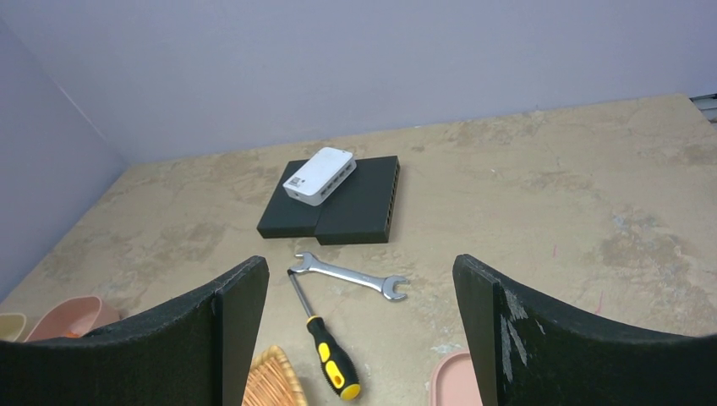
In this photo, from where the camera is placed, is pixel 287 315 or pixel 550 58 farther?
pixel 550 58

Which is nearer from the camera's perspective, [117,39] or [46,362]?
[46,362]

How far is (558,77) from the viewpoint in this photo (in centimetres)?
57.2

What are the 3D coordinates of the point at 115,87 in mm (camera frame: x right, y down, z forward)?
(-507, -244, 736)

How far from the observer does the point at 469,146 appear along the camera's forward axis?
59.1 cm

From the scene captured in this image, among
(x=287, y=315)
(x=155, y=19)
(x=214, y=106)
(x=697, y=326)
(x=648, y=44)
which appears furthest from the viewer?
(x=214, y=106)

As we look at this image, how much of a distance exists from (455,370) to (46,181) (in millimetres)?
842

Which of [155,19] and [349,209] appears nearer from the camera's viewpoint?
[349,209]

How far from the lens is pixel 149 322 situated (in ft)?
0.261

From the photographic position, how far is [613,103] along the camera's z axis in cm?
57.6

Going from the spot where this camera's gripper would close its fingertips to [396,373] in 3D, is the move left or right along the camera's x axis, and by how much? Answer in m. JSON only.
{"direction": "right", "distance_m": 0.033}

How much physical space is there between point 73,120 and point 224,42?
428 millimetres

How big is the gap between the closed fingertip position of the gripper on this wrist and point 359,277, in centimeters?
31.8

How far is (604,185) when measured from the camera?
1.530 feet

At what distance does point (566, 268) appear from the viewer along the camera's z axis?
1.312 feet

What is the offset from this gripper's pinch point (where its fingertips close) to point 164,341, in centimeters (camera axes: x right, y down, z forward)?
(-3.8, 0.0, -7.6)

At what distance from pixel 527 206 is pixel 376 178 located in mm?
214

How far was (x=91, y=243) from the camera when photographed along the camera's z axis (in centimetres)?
68.2

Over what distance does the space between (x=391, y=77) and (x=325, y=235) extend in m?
0.301

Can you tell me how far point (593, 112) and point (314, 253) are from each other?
0.481 metres

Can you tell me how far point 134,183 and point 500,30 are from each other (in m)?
0.791

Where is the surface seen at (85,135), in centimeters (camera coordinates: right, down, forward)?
(-62.0, -16.0, 80.4)

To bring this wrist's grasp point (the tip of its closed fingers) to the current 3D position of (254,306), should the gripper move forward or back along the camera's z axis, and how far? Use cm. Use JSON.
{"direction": "back", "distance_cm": 1.8}

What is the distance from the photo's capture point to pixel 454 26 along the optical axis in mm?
547

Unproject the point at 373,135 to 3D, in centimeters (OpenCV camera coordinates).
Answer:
(1.5, -13.5, 68.6)

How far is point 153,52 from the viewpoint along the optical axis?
0.665 m

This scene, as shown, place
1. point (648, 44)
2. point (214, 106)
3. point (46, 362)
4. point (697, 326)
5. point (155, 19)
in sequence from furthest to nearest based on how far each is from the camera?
1. point (214, 106)
2. point (155, 19)
3. point (648, 44)
4. point (697, 326)
5. point (46, 362)
